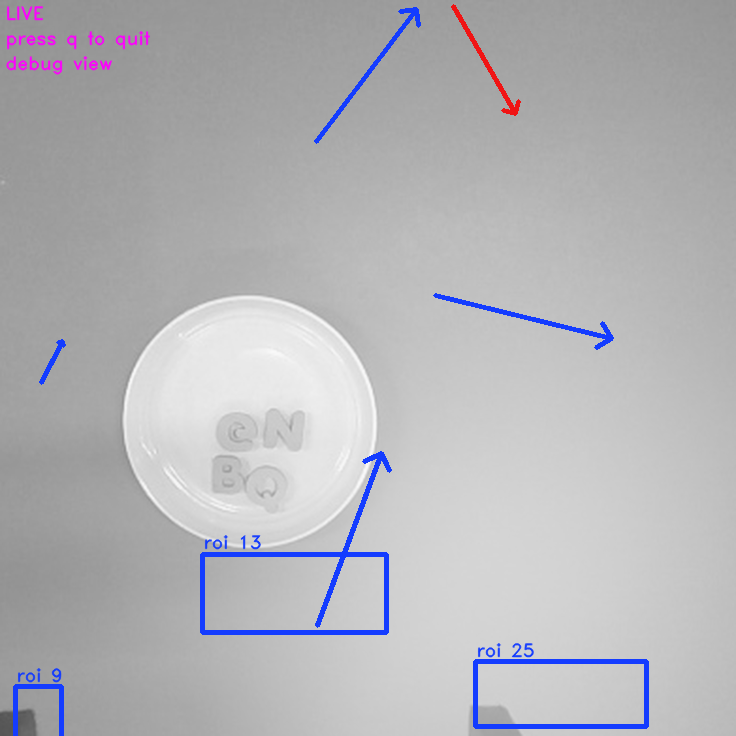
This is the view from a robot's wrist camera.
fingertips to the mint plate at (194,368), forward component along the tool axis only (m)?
0.433 m
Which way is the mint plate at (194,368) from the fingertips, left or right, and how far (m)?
Left 0.071 m
